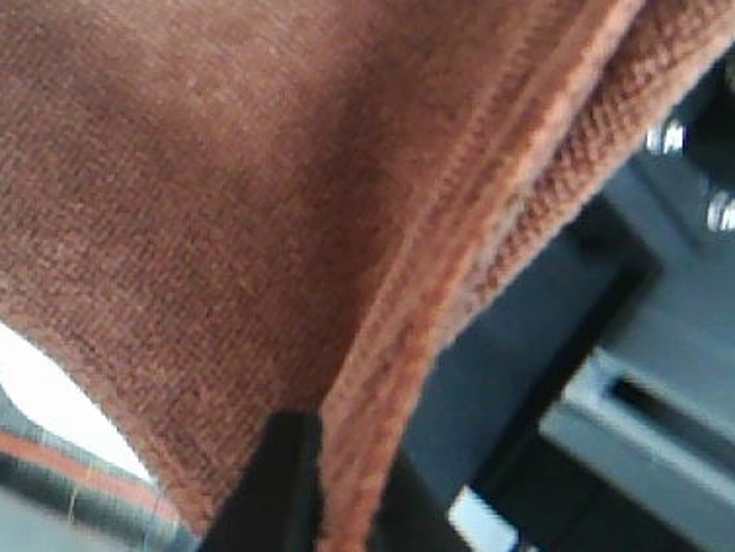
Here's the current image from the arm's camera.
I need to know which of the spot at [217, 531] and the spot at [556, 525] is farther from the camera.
spot at [556, 525]
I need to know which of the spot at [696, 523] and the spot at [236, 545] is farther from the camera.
spot at [696, 523]
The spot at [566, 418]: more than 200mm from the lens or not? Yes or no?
yes
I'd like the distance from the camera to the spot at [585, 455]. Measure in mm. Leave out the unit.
330
